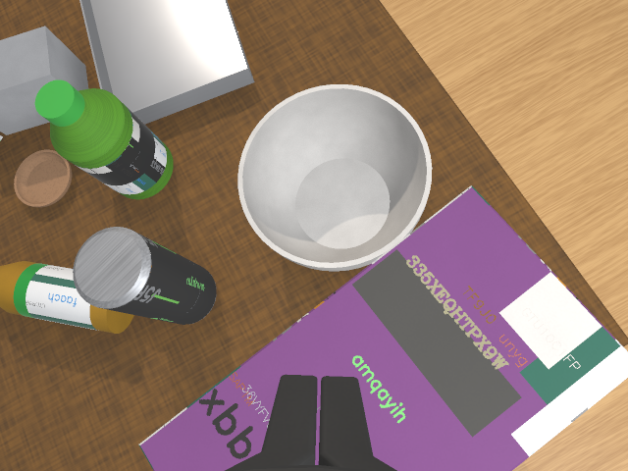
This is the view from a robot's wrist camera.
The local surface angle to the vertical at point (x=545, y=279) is 90 degrees.
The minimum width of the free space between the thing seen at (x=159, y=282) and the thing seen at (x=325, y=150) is 0.06 m.
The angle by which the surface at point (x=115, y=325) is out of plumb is 0 degrees.
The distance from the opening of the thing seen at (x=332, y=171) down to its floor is 0.07 m.
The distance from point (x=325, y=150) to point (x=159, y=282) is 0.19 m.
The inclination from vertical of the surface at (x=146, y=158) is 0 degrees.
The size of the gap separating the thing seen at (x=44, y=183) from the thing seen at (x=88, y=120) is 0.04 m.
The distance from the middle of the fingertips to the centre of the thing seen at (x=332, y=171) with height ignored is 0.15 m.
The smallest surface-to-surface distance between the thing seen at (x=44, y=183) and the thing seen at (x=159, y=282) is 0.13 m.
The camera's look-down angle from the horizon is 73 degrees.
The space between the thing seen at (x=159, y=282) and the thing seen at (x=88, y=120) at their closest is 0.08 m.
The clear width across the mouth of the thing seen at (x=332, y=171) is 0.14 m.
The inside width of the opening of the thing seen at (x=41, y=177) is 0.05 m.
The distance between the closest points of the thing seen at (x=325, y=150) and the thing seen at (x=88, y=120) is 0.09 m.
